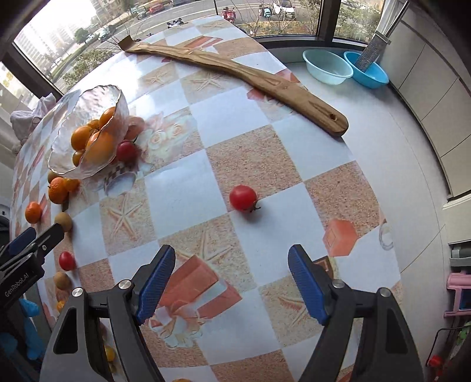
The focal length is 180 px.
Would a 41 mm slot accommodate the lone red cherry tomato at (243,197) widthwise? yep
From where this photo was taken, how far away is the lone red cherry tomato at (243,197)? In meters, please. 0.128 m
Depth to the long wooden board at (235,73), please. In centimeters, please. 17.0 cm
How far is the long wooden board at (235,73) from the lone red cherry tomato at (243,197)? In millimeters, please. 150 mm
